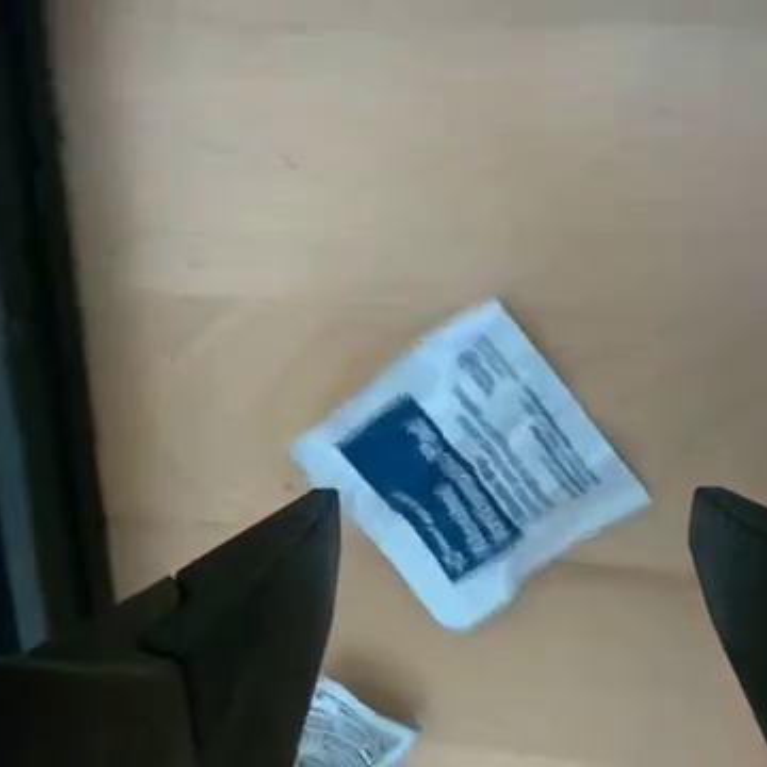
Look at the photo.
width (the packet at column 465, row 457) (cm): 5
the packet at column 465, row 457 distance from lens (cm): 12
